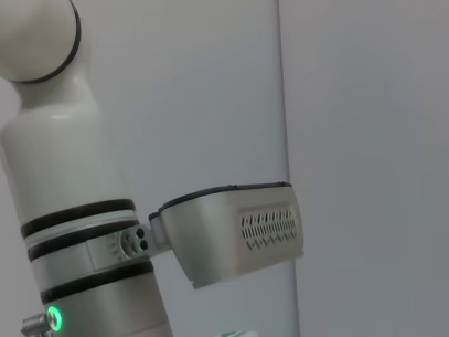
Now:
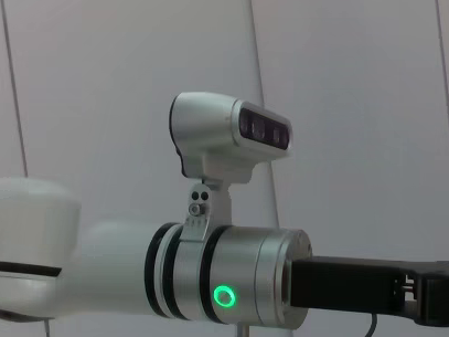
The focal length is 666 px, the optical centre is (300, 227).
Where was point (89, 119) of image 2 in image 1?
[103, 79]
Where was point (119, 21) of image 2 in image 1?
out of view
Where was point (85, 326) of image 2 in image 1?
hidden
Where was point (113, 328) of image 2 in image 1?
hidden
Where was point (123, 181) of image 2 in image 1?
[133, 145]
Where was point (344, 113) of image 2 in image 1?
[365, 88]
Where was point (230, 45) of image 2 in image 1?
[251, 11]
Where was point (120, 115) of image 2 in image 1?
[135, 77]
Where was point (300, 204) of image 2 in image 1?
[314, 181]
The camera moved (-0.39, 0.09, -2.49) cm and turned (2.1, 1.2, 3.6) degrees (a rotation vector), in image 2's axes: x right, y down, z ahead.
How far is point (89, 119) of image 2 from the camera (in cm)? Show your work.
Same point in image 1: (103, 79)
Lens distortion: small
Without the rotation = (103, 79) rotated by (-2.1, -1.2, -3.6) degrees = (81, 117)
Parallax in x = 81 − 89 = -8 px, too small to triangulate
Estimated depth ≈ 89.2 cm
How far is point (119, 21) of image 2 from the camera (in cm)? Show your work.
Same point in image 1: out of view, so can't triangulate
Estimated depth ≈ 91.6 cm
